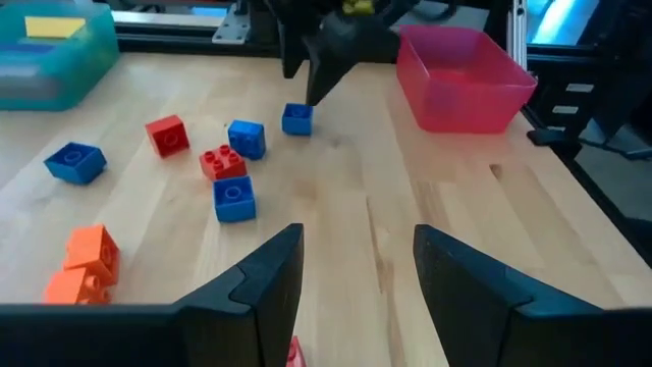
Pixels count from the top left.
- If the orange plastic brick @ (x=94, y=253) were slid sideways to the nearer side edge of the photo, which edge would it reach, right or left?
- Left
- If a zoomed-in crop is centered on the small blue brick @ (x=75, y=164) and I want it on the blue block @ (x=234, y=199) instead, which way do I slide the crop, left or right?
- Right
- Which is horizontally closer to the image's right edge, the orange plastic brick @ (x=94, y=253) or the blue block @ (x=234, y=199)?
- The blue block
